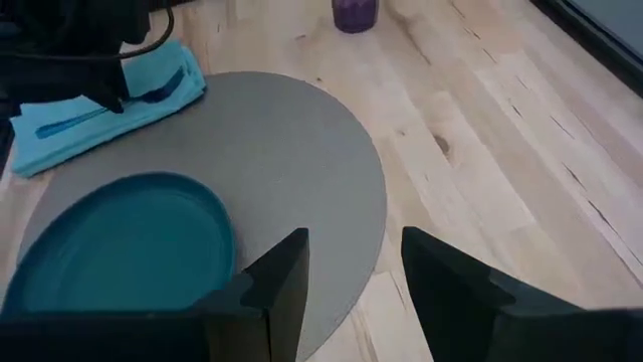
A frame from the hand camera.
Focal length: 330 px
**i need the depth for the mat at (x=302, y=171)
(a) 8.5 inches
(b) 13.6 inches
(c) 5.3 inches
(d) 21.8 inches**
(b) 13.6 inches

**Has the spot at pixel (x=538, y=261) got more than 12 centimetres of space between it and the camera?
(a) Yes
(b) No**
(a) Yes

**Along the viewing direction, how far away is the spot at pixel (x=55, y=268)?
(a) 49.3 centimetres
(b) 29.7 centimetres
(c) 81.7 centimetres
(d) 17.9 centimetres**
(b) 29.7 centimetres

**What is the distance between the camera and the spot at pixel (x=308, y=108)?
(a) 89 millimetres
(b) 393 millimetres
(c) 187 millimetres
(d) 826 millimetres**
(b) 393 millimetres

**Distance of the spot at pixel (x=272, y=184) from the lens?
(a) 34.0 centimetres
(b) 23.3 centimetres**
(a) 34.0 centimetres

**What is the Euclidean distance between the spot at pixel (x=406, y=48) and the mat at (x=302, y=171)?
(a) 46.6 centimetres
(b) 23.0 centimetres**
(b) 23.0 centimetres

